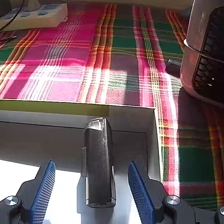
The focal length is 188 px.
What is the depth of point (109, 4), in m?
0.387
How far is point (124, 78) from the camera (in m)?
0.221
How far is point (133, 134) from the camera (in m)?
0.168
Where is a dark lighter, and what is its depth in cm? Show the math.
Position in the image: (98, 162)
Edge pixels: (82, 164), (112, 162)
Span in the image = √((112 - 82)² + (164 - 162)²) = 30 px
Actual span ≈ 2.2 cm
Depth = focal length × actual span / span in the image = 188 × 2.2 / 30 = 13.8 cm
